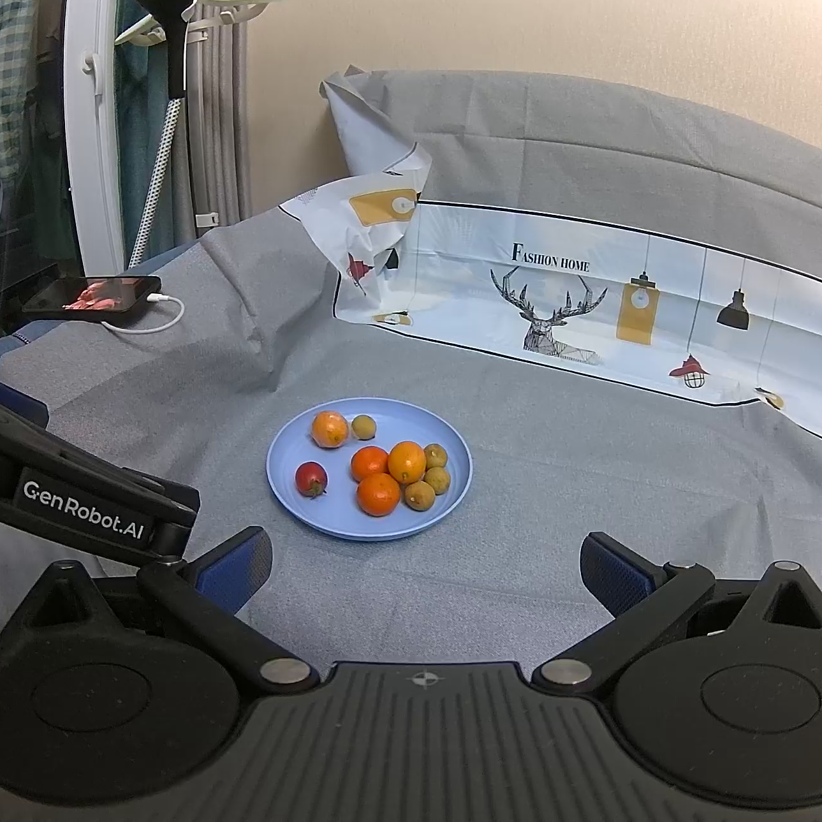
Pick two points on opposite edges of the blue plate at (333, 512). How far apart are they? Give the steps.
Physical size ≈ 19.2 cm
Opposite edges: (266, 469), (471, 469)
Size in pixels = 471 - 266 = 205 px
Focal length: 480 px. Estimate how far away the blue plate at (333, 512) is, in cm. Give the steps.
Distance from the camera = focal length × physical size / size in pixels = 480 × 19.2 / 205 = 45.0 cm
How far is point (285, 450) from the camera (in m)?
0.457
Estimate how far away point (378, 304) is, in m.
0.760
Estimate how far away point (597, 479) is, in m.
0.473
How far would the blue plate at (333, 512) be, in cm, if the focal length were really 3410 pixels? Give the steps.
Distance from the camera = focal length × physical size / size in pixels = 3410 × 19.2 / 205 = 319.4 cm
